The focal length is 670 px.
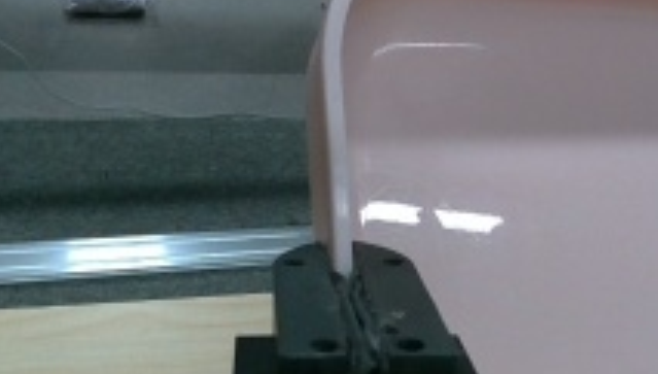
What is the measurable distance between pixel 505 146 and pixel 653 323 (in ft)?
0.212

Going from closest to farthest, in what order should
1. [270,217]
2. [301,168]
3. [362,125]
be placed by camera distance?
[362,125] → [270,217] → [301,168]

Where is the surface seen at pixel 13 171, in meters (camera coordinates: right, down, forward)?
(-0.639, -0.032, 1.323)

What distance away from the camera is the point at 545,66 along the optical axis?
19.4 centimetres

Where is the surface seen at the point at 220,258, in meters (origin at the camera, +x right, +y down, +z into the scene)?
(-0.200, 0.131, 1.214)

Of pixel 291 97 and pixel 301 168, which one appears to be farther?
pixel 291 97

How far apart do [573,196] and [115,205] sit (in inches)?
47.63

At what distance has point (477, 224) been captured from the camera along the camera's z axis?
184 mm

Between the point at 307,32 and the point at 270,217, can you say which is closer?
the point at 270,217

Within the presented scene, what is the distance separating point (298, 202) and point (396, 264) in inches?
50.84

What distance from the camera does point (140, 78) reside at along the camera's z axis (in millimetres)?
1653

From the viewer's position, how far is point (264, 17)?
2016 mm

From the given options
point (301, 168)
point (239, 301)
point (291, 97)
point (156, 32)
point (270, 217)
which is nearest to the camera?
point (239, 301)

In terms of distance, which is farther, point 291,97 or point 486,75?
point 291,97

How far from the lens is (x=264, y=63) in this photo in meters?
1.811

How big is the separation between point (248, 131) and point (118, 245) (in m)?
0.482

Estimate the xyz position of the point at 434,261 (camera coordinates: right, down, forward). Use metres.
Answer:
(0.027, 0.020, 0.178)

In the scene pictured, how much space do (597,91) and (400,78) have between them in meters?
0.059

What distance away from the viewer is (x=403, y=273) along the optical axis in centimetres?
10.5

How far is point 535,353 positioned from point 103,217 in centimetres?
119.5

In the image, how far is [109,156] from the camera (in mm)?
1409

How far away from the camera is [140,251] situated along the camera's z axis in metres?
1.187

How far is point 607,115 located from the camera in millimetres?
200
